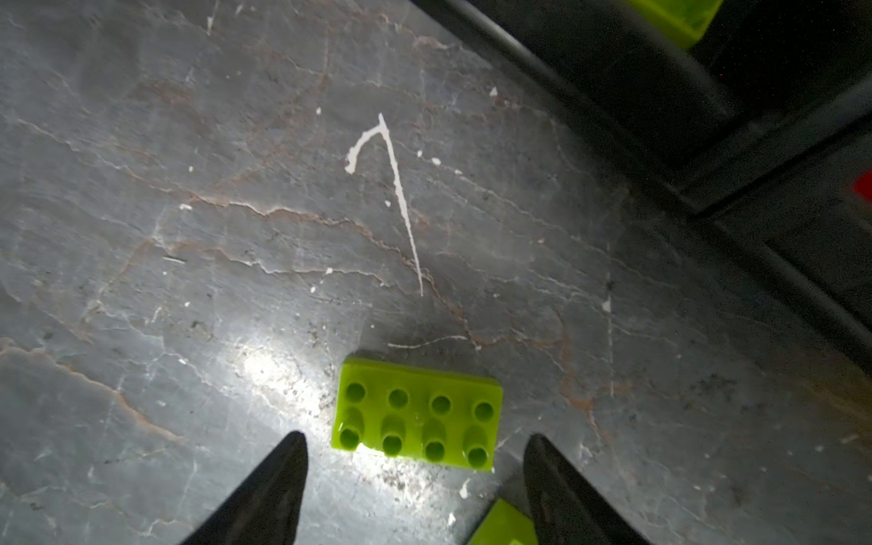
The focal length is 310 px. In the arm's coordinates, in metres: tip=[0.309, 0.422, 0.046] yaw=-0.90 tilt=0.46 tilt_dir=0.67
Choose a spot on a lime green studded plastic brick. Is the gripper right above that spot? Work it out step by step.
Lime green studded plastic brick: pixel (416, 413)
Where the gripper would land: (414, 412)
Offset right in the image ≈ 0.001 m
Offset up in the image ≈ -0.001 m
Image right, in the arm's axes = (cos(yaw), sin(yaw)) = (cos(-0.90), sin(-0.90)) = (0.622, -0.783)
Image up, in the arm's axes = (-sin(yaw), cos(yaw)) = (0.783, 0.622)
Move = offset right × image right + offset up × image up = 0.001 × (0.622, -0.783) + (-0.001) × (0.783, 0.622) = (0.000, -0.001) m
Goal = tip + move = (0.309, 0.422) + (0.000, -0.001) = (0.309, 0.421) m
Length of the move = √(0.000² + (-0.001)²) = 0.001 m
Lined up (within 0.02 m)? 0.001 < 0.02, so yes
